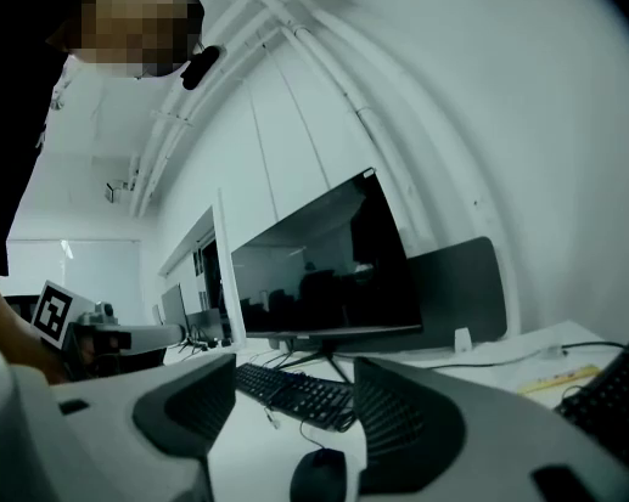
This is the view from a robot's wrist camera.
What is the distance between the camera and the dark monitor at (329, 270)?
Its depth is about 17.8in.
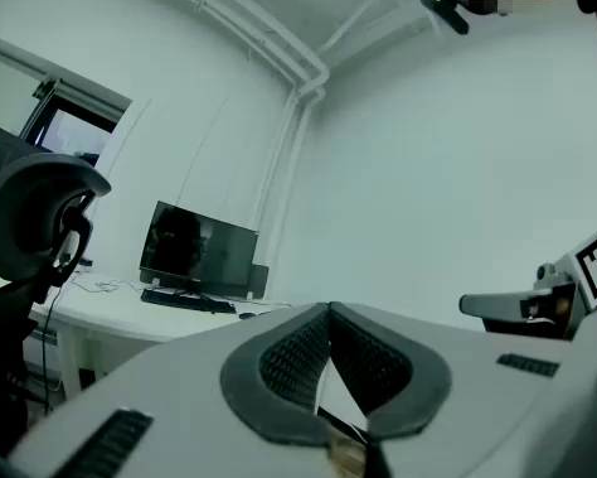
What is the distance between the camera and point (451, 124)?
Its depth is about 32.2in.
